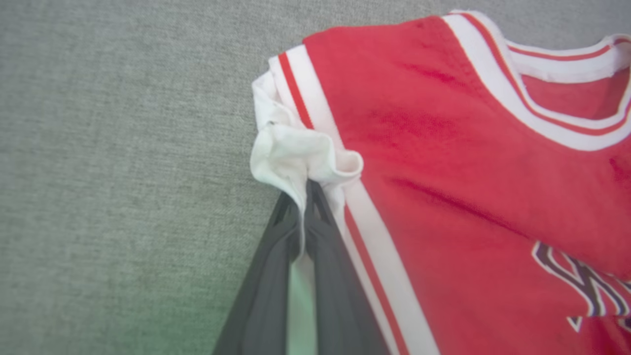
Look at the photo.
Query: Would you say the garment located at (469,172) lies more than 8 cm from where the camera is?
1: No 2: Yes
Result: 2: Yes
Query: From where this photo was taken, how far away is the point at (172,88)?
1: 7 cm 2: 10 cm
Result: 2: 10 cm
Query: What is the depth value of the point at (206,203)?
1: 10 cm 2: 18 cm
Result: 1: 10 cm
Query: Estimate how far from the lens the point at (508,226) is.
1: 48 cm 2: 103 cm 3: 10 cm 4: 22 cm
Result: 3: 10 cm
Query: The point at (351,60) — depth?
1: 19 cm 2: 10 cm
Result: 2: 10 cm
